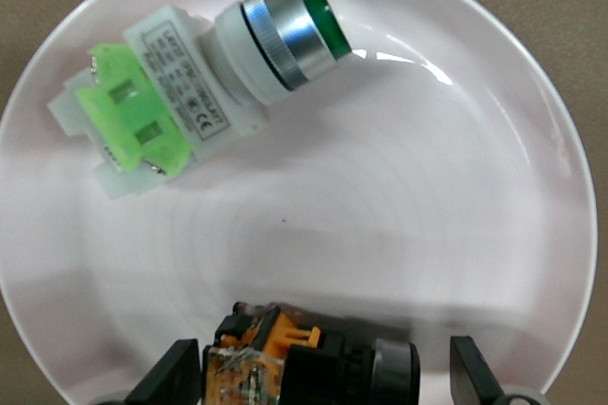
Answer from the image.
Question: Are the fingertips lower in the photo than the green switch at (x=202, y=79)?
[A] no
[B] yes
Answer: B

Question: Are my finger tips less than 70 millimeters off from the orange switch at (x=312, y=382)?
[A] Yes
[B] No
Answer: A

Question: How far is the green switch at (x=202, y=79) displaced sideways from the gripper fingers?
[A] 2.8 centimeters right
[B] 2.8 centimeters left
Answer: B

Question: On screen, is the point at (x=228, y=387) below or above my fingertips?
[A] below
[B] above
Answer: A

